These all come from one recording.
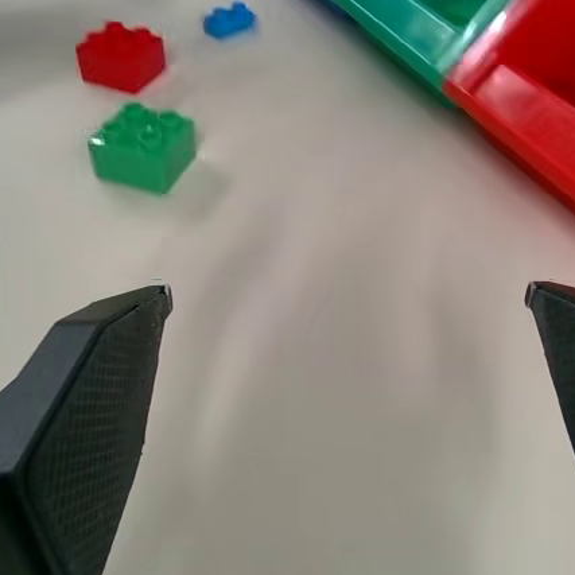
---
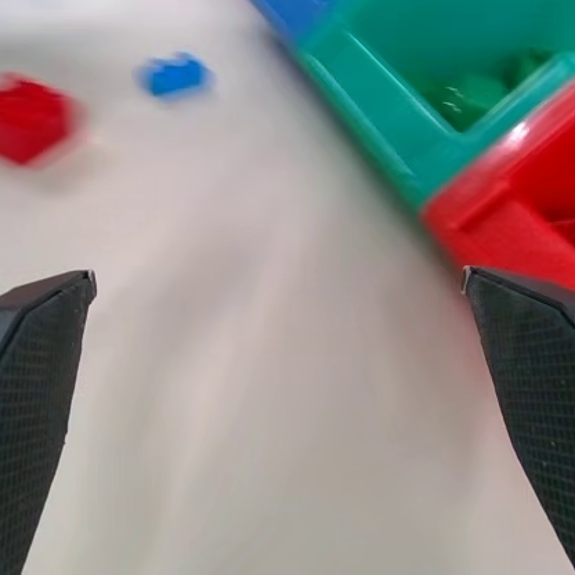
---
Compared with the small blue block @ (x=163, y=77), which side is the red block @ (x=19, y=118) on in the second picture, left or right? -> left
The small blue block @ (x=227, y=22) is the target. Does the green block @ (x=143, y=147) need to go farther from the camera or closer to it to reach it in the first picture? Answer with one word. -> farther
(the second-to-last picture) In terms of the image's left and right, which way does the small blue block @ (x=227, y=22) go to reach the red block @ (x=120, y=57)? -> left
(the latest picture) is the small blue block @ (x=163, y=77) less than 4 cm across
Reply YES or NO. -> YES
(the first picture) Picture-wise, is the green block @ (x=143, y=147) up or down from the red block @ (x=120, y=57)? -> down
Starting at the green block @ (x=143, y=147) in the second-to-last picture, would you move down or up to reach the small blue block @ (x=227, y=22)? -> up
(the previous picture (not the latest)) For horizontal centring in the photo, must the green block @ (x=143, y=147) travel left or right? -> right
